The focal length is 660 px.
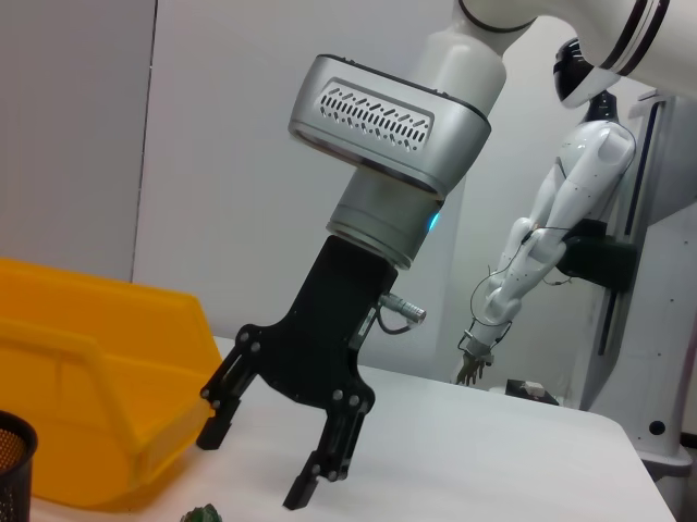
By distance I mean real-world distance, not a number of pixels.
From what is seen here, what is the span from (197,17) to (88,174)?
235mm

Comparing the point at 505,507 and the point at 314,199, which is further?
the point at 314,199

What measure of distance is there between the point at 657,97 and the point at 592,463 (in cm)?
160.3

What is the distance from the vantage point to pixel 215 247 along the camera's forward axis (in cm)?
84.7

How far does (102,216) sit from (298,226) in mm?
229

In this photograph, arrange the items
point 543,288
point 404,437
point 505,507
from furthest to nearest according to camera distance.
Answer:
point 543,288, point 404,437, point 505,507

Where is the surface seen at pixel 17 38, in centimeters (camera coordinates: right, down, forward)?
(-28.1, -19.6, 58.1)

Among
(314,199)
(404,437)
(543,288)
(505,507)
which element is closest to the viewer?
(505,507)

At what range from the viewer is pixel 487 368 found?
252.2cm

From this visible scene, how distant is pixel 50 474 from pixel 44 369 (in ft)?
0.239

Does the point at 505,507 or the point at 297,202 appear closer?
the point at 505,507

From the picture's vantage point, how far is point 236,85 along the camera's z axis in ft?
2.652

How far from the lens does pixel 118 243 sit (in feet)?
2.690

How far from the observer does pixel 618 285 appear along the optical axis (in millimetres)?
1985

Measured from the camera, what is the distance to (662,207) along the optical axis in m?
1.936

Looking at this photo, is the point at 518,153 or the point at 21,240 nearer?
the point at 21,240

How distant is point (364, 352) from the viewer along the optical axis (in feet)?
2.760

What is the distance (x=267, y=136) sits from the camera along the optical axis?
2.668ft

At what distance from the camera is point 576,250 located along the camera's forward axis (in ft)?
6.497

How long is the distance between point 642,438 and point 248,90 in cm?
175.8

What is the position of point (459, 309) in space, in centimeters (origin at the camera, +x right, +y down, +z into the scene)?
(46.2, 18.0, 261.0)

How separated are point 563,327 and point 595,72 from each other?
3.088 ft

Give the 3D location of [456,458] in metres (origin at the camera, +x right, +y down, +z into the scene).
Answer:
(0.101, 0.170, 0.583)
